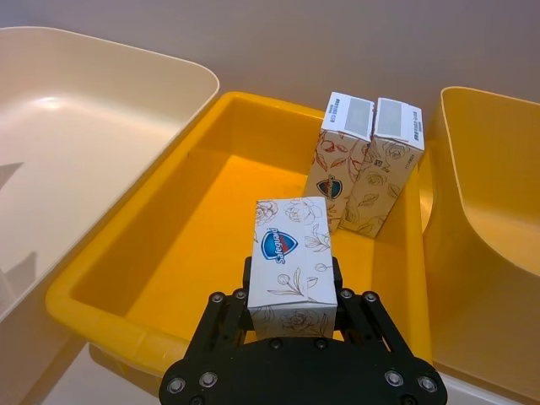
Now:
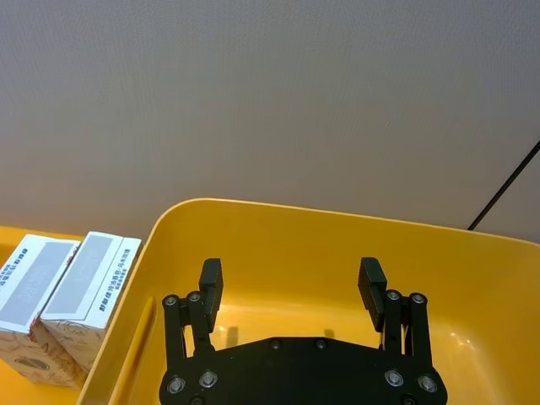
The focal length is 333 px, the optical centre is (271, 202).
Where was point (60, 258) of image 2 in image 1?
[366, 108]
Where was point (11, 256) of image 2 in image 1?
[330, 100]
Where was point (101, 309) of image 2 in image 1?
[416, 139]
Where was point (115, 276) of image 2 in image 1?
[414, 124]
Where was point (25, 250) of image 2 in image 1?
[338, 99]
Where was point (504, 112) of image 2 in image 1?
out of view
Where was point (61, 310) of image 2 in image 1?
[389, 133]
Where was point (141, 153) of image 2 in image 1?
[431, 40]
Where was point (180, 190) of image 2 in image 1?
[443, 81]
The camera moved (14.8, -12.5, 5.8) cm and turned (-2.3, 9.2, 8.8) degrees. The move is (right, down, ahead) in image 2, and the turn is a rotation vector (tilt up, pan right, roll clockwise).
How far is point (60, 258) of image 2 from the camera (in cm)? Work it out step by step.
Same point in image 1: (366, 108)
Lens distortion: small
Without the rotation = (366, 108) rotated by (2.3, -9.2, -8.8) degrees = (295, 87)
Parallax in x = 295 − 60 = 235 px
Pixels from centre = 295 − 271 = 24 px
Depth = (focal length × move right − pixels from centre × move ahead) / parallax = (333 × 14.8 − 24 × 5.8) / 235 = (4928.4 − 139.2) / 235 = 4789.2 / 235 = 20.4 cm
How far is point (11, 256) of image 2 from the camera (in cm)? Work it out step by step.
Same point in image 1: (330, 100)
Lens distortion: small
Without the rotation = (330, 100) rotated by (2.3, -9.2, -8.8) degrees = (259, 83)
Parallax in x = 259 − 11 = 248 px
Pixels from centre = 259 − 271 = -12 px
Depth = (focal length × move right − pixels from centre × move ahead) / parallax = (333 × 14.8 − (-12) × 5.8) / 248 = (4928.4 − (-69.6)) / 248 = 4998 / 248 = 20.2 cm
